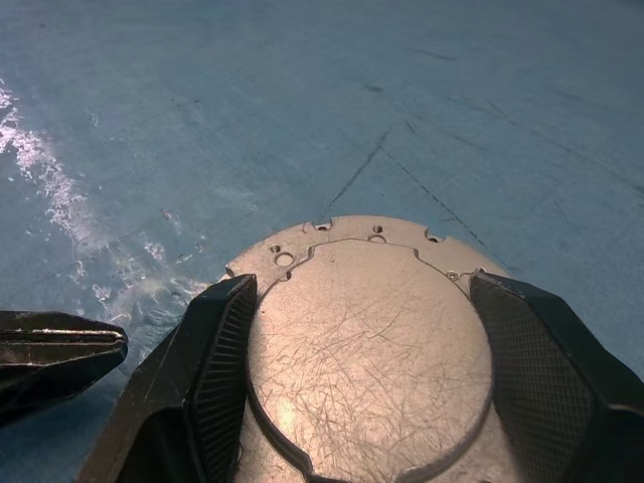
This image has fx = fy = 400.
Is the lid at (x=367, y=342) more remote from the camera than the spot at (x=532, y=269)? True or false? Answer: false
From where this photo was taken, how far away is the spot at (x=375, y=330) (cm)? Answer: around 9 cm
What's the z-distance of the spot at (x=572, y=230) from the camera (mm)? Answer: around 173 mm
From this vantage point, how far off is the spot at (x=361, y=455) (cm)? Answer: around 7 cm
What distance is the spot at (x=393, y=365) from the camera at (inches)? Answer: around 3 in
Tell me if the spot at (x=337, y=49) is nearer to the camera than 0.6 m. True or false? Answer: true
